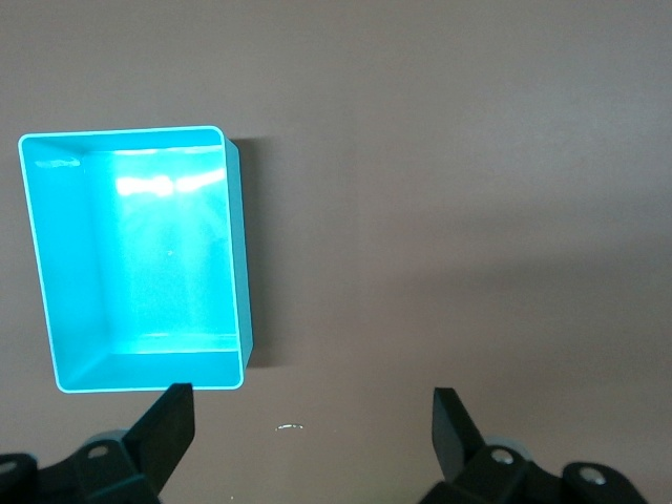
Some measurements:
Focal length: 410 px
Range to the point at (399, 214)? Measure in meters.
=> 0.574
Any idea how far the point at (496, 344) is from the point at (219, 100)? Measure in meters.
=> 0.527
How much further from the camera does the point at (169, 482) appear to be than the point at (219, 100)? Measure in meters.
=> 0.096
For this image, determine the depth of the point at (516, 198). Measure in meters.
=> 0.568
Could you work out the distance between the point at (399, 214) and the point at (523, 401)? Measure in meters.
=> 0.346
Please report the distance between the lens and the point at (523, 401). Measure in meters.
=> 0.618
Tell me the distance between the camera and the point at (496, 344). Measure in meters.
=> 0.603
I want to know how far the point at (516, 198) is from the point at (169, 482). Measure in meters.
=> 0.688
